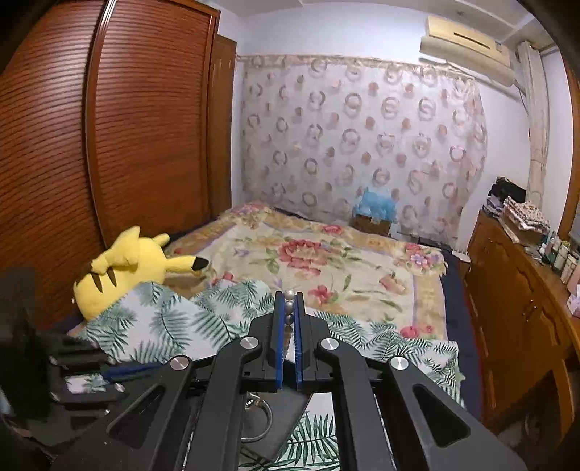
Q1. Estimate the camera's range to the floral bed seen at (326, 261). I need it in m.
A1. 1.078

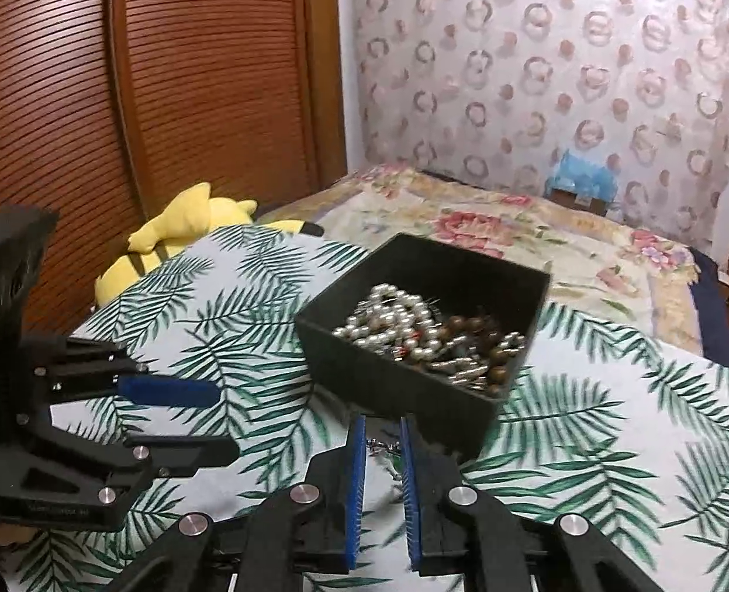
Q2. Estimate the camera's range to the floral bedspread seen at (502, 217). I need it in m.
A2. 1.144

